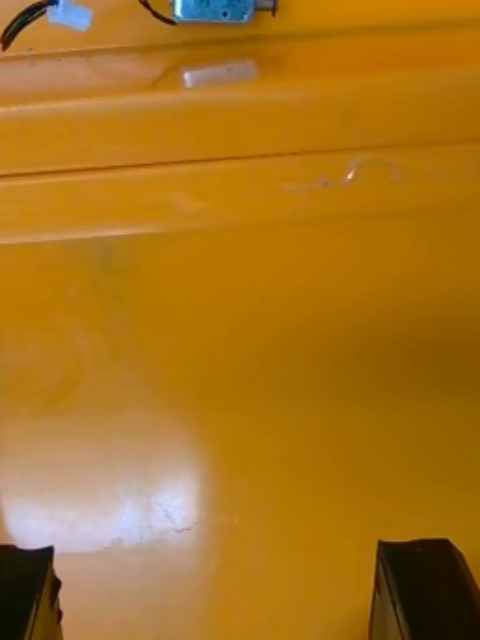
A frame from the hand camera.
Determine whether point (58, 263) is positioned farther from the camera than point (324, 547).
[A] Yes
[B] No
[B] No
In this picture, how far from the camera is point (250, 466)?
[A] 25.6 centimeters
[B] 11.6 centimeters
[A] 25.6 centimeters
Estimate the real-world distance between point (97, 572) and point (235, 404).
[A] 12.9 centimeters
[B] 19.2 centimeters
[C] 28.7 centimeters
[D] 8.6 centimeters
[D] 8.6 centimeters
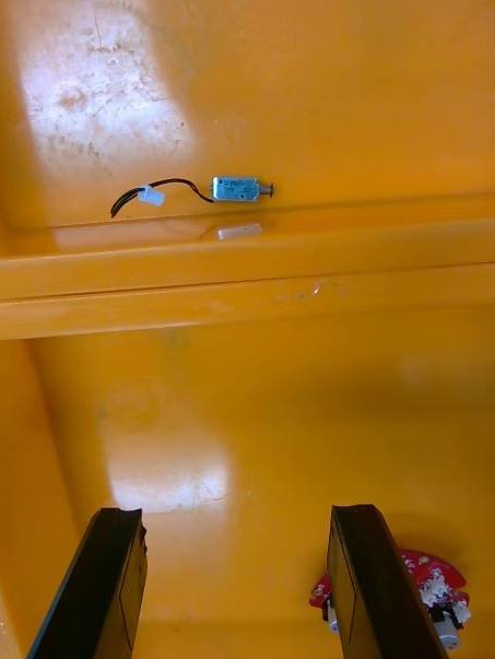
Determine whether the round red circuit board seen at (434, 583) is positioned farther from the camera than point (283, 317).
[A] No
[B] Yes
[B] Yes
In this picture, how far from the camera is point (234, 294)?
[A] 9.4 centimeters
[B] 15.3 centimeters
[B] 15.3 centimeters
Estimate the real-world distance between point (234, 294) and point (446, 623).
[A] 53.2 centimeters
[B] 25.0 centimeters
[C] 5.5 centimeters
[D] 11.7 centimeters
[B] 25.0 centimeters
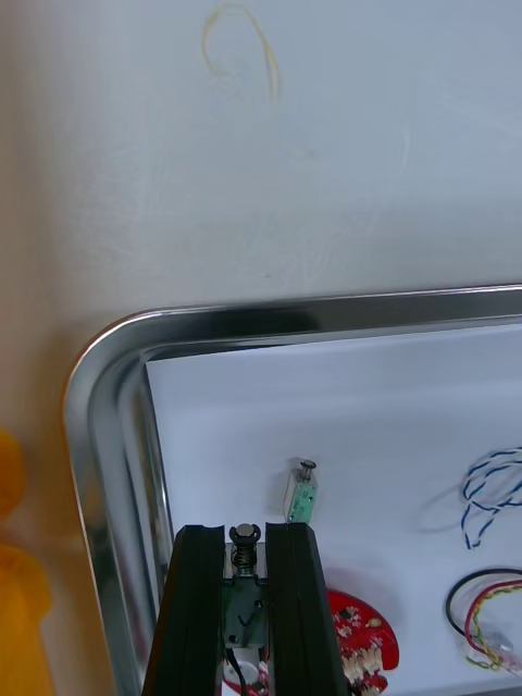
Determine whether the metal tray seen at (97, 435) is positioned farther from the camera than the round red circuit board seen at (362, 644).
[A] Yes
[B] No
[B] No
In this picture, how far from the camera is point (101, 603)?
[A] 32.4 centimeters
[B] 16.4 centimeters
[B] 16.4 centimeters
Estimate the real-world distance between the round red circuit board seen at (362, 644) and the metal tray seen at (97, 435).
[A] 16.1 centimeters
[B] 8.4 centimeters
[A] 16.1 centimeters
